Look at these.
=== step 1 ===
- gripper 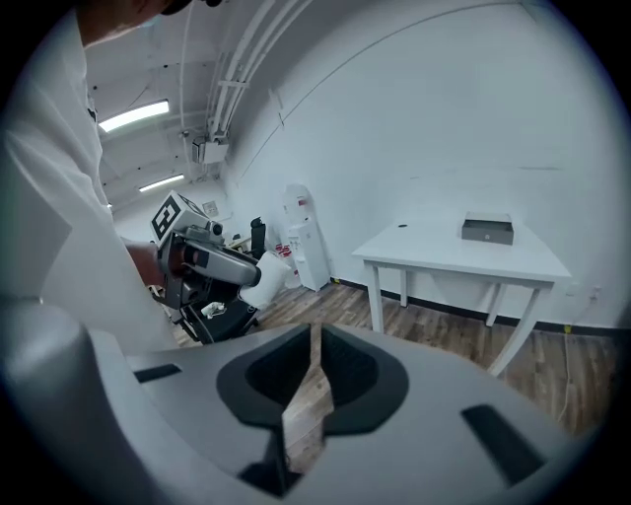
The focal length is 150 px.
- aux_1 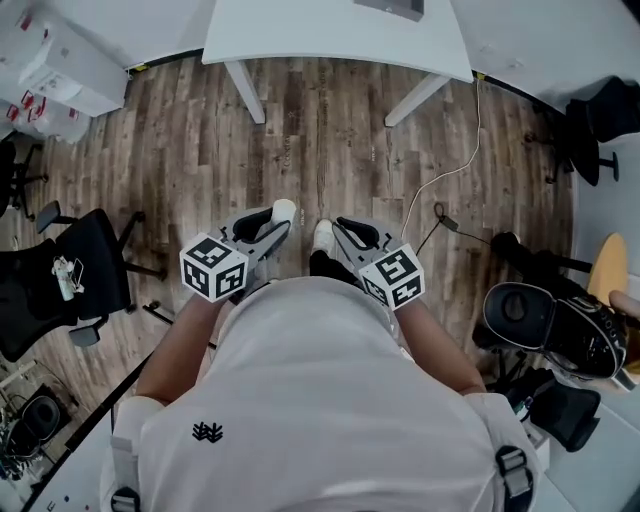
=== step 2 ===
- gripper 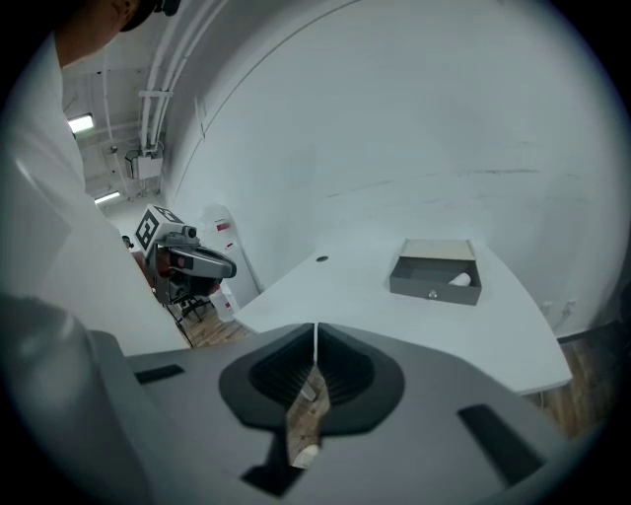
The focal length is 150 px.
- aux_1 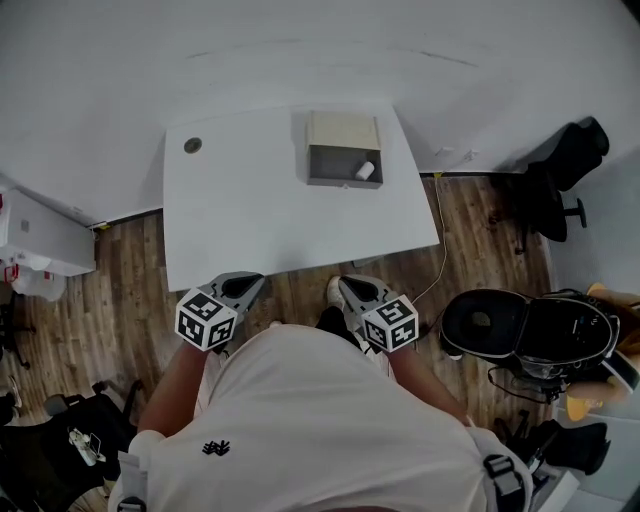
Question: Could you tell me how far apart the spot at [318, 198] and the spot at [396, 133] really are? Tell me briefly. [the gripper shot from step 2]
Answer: They're about 1.5 ft apart.

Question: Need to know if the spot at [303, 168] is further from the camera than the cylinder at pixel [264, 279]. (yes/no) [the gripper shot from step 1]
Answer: yes

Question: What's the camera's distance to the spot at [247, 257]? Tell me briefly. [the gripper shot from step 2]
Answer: Estimated at 4.6 ft.

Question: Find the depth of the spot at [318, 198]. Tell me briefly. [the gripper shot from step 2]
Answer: 2.5 ft, roughly.

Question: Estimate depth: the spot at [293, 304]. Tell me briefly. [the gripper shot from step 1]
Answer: The depth is 5.7 ft.

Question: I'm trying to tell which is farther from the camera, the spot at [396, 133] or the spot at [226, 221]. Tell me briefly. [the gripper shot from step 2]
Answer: The spot at [226, 221] lies farther out.

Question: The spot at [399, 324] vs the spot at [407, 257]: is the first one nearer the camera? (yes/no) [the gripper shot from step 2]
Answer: yes

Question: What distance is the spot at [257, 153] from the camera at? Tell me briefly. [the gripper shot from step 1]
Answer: Depth: 6.7 ft.

